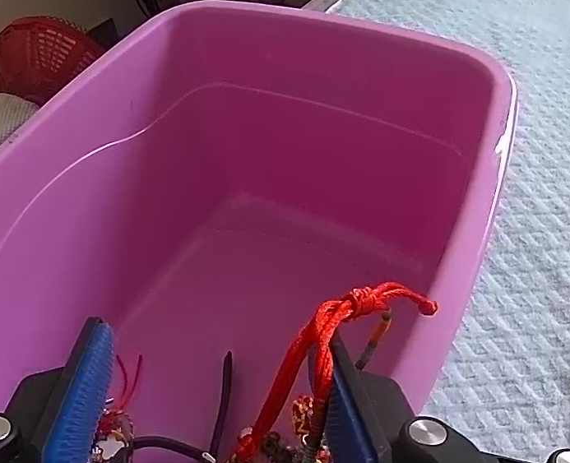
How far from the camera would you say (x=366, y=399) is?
97mm

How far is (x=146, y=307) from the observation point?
1.310 feet

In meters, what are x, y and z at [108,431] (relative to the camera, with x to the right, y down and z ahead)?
(-0.122, 0.145, 0.327)

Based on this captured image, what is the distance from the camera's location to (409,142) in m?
0.331

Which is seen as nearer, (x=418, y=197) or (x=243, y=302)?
(x=418, y=197)

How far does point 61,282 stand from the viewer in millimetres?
322

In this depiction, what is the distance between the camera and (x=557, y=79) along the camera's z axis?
52.5 cm

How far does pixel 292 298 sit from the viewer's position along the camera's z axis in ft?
1.291

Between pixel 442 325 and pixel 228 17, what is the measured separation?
25.8cm

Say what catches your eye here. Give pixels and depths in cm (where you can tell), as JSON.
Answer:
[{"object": "red cord bracelet", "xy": [331, 323]}, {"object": "pink plastic tub", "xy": [289, 35], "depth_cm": 32.0}]

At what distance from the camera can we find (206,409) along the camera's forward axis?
34.3 cm

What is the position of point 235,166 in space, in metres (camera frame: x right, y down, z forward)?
(-0.042, -0.056, 0.435)

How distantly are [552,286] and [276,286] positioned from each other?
22.9 centimetres

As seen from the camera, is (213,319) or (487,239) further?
(213,319)

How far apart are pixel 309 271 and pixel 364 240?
0.053 meters

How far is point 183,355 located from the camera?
371 mm

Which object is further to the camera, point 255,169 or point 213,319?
point 255,169

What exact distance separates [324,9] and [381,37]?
448mm
